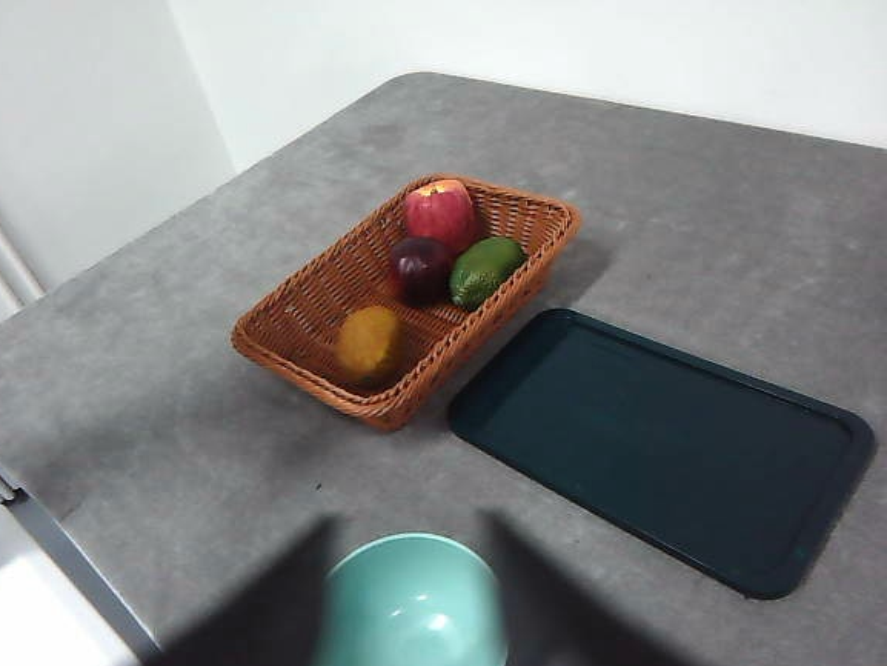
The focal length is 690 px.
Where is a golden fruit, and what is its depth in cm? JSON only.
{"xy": [369, 342], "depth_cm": 55.2}
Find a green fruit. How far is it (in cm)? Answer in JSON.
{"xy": [486, 269], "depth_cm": 59.2}
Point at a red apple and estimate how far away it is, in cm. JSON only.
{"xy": [440, 211], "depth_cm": 64.3}
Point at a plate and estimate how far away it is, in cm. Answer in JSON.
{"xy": [664, 446], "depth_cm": 49.7}
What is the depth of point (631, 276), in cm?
63.7
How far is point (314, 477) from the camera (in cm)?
54.4
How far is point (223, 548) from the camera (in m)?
0.51
